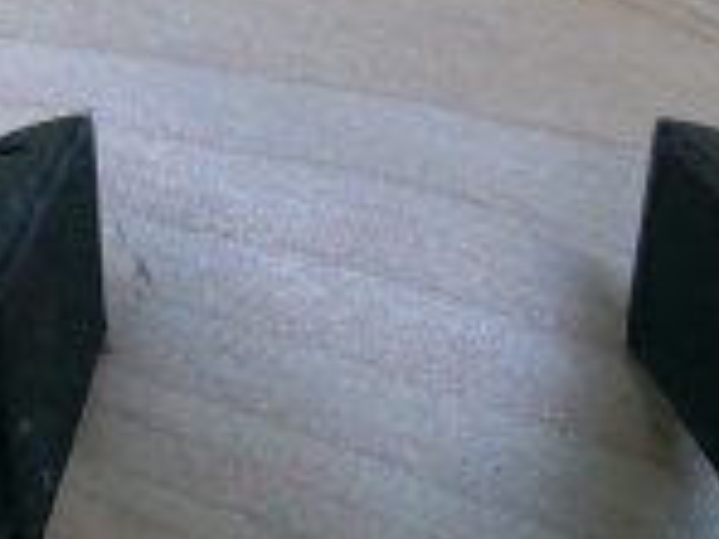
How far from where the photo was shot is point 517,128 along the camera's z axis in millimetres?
126

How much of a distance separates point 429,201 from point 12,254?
0.059 metres

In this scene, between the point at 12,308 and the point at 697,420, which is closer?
the point at 12,308

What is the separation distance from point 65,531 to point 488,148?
62 mm

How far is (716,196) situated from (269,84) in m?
0.058

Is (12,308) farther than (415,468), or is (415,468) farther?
(415,468)

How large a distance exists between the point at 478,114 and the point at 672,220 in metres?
0.038

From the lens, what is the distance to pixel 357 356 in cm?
11.3

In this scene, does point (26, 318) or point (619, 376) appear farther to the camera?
point (619, 376)

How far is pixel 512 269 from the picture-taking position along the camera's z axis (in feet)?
0.389

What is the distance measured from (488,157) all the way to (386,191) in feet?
0.042

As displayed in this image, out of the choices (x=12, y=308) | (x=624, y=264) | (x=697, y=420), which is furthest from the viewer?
(x=624, y=264)

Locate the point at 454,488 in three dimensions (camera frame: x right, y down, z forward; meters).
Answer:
(0.009, 0.021, 0.109)

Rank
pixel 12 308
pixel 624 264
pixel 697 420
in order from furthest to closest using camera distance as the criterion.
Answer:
pixel 624 264 > pixel 697 420 > pixel 12 308

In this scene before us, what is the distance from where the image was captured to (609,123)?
127 mm

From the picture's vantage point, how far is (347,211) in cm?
12.0

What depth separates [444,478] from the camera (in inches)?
4.28

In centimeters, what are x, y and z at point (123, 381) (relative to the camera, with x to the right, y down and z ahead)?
(-2.5, 1.1, 11.0)

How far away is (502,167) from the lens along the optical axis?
12.3 cm

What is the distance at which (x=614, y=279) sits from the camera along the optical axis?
0.119m

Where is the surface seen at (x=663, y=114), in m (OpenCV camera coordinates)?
(0.036, -0.019, 0.128)

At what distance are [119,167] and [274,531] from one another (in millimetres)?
44

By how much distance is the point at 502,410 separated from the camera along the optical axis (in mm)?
112
